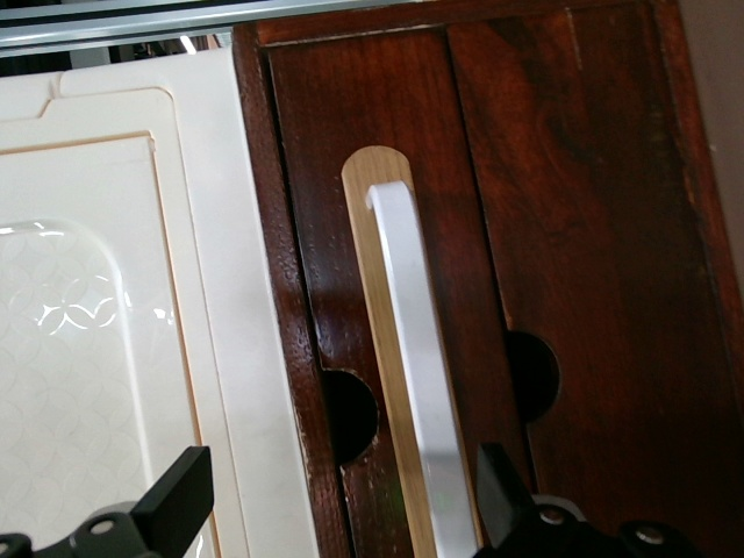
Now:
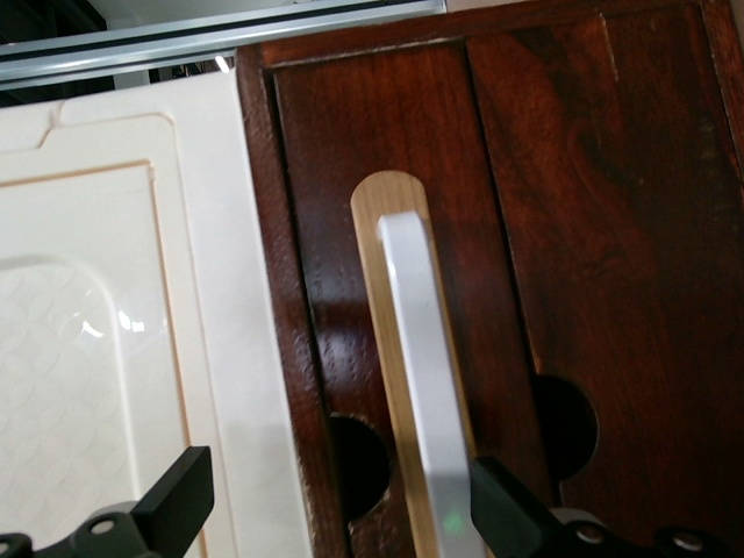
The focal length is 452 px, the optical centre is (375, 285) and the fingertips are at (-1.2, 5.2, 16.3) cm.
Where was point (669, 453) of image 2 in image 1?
[619, 398]
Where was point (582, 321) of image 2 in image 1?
[548, 283]
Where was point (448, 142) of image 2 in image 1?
[430, 121]
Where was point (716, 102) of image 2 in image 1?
[665, 92]
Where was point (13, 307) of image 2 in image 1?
[17, 270]
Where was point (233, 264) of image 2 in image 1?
[232, 233]
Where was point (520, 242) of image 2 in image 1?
[494, 212]
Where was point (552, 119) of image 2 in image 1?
[523, 102]
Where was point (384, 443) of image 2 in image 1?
[372, 394]
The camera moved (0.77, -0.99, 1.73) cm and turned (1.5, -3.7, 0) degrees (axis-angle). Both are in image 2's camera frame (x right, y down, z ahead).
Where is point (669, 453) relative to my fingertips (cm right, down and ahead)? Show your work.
In image 1: (619, 398)
Lens distortion: small
With the camera's turn undone = (619, 398) rotated by (-1.5, 3.7, 0) degrees = (660, 415)
Shift in y = 415 - 453 = -38 px
Pixels from centre = 415 - 285 = 130 px
Depth = (focal length * move down - pixels from centre * move ahead) / shift = (452 * (-0.99) - 130 * 1.73) / (-38) = (-447.48 - 224.9) / (-38) = -672.38 / (-38) = 17.7 cm
Right of the camera = (x - centre x) * depth / focal length = (669 - 375) * 17.7 / 452 = 11.5 cm
Down from the camera = (y - centre y) * depth / focal length = (453 - 285) * 17.7 / 452 = 6.6 cm
Offset = (right, down, depth) - fingertips = (11.5, 6.6, 17.7) - (-1.2, 5.2, 16.3) = (12.7, 1.4, 1.4) cm
Would closing now pinch that exact spot? no
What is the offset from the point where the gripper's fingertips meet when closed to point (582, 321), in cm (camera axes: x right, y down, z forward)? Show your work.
In image 1: (548, 283)
Lens distortion: small
With the camera's turn undone = (548, 283) rotated by (-1.5, 3.7, 0) degrees = (582, 295)
Shift in y = 295 - 321 = -26 px
Pixels from centre = 295 - 285 = 10 px
Depth = (focal length * move down - pixels from centre * move ahead) / shift = (452 * (-0.99) - 10 * 1.73) / (-26) = (-447.48 - 17.3) / (-26) = -464.78 / (-26) = 17.9 cm
Right of the camera = (x - centre x) * depth / focal length = (582 - 375) * 17.9 / 452 = 8.2 cm
Down from the camera = (y - centre y) * depth / focal length = (321 - 285) * 17.9 / 452 = 1.4 cm
Offset = (right, down, depth) - fingertips = (8.2, 1.4, 17.9) - (-1.2, 5.2, 16.3) = (9.4, -3.8, 1.6) cm
Would closing now pinch that exact spot? no
